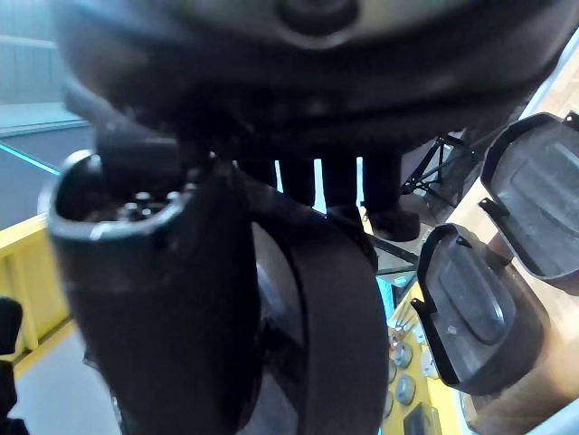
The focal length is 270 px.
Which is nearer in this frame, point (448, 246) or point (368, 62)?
point (368, 62)

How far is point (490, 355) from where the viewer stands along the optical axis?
279 mm

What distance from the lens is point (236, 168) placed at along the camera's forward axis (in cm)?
6.2

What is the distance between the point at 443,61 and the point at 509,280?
0.351 m

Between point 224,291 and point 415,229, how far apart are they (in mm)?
91

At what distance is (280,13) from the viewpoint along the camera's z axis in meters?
0.042

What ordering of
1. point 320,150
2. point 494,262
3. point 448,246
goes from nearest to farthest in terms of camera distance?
1. point 320,150
2. point 494,262
3. point 448,246

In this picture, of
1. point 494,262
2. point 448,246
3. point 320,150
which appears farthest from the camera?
point 448,246

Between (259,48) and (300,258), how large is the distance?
48 mm

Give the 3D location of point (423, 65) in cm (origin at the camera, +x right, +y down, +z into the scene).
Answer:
(2.2, -2.8, 4.7)

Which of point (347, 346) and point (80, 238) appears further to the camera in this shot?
point (347, 346)

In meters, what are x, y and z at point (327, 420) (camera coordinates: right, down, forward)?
(0.008, 0.053, 0.074)

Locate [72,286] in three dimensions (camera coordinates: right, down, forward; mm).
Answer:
(-38, 10, 46)

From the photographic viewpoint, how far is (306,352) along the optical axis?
0.230 ft

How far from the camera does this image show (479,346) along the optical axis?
306mm

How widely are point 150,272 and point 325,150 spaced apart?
47mm

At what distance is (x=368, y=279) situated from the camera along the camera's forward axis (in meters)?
0.082

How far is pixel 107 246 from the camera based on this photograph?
1.72 inches

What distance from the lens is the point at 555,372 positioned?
243 mm

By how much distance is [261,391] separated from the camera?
7.6 centimetres

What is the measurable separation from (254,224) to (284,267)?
0.045 ft

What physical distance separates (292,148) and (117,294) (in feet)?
0.153

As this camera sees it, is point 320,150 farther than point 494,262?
No
